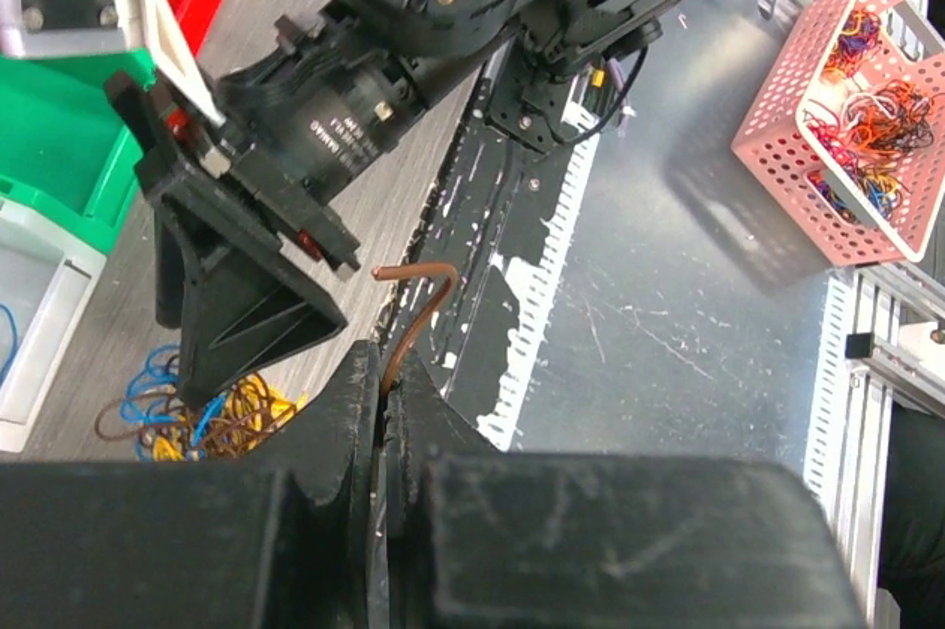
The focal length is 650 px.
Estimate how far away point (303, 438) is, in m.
0.087
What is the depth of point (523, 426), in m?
0.519
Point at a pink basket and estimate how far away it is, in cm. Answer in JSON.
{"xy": [779, 149], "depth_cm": 64.3}
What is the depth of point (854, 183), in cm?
66.8
